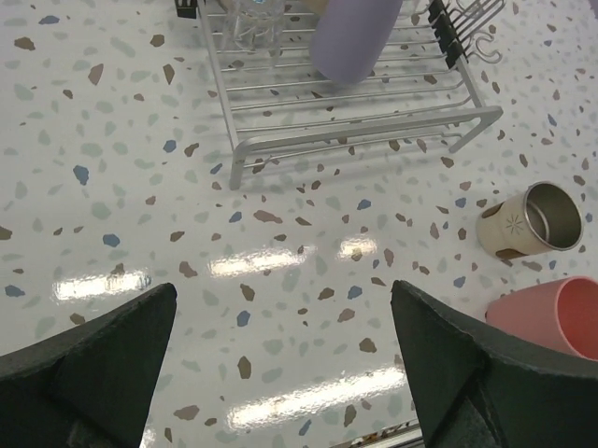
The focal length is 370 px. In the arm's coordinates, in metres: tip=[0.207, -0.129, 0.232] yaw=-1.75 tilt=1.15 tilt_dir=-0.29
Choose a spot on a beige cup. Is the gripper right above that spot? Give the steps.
Beige cup: pixel (524, 215)
Where the gripper would land: (240, 317)
Error right in the image ≈ 0.281 m
Error up in the image ≈ 0.102 m
Image right, in the arm's axes = (cos(yaw), sin(yaw)) = (cos(-1.75), sin(-1.75)) = (-0.178, -0.984)
Image up, in the arm's axes = (-sin(yaw), cos(yaw)) = (0.984, -0.178)
Move = error right * image right + error up * image up = 0.281 * (-0.178, -0.984) + 0.102 * (0.984, -0.178) = (0.050, -0.295) m
New position = tip + move = (0.207, -0.129) + (0.050, -0.295) = (0.257, -0.424) m
Distance to move = sqrt(0.050^2 + (-0.295)^2) = 0.299 m
Lined up (within 0.02 m)? 0.299 >= 0.02, so no
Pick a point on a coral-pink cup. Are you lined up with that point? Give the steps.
Coral-pink cup: pixel (553, 315)
Where the gripper would land: (240, 317)
Error right in the image ≈ 0.270 m
Error up in the image ≈ -0.001 m
Image right, in the arm's axes = (cos(yaw), sin(yaw)) = (cos(-1.75), sin(-1.75)) = (-0.178, -0.984)
Image up, in the arm's axes = (-sin(yaw), cos(yaw)) = (0.984, -0.178)
Move = error right * image right + error up * image up = 0.270 * (-0.178, -0.984) + (-0.001) * (0.984, -0.178) = (-0.049, -0.266) m
New position = tip + move = (0.207, -0.129) + (-0.049, -0.266) = (0.158, -0.395) m
Distance to move = sqrt((-0.049)^2 + (-0.266)^2) = 0.270 m
Lined up (within 0.02 m)? 0.270 >= 0.02, so no
